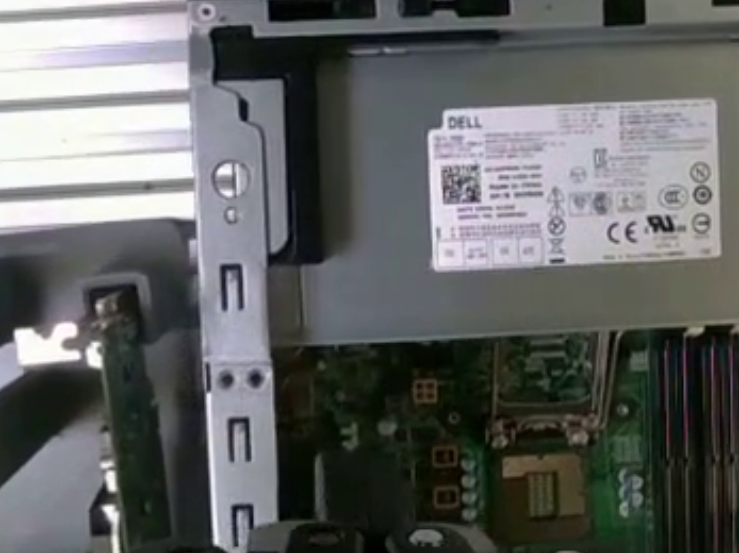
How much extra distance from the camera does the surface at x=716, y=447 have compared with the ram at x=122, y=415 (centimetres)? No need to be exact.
Around 8 cm, I think.
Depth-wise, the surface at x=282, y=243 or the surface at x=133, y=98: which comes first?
The nearer one is the surface at x=282, y=243.
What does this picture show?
It shows the inside of an opened computer, with its circuit board and a labelled grey metal unit exposed.
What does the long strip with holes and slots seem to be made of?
It seems to be made of metal.
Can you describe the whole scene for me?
The view looks down into an opened computer, with a large grey box bearing a white label above a green circuit board. A pale metal strip with holes and slots runs down the left part of the view, and a separate narrow green board stands to its left. Dark gripper parts show at the bottom edge, and a bright ridged surface is at the upper left.
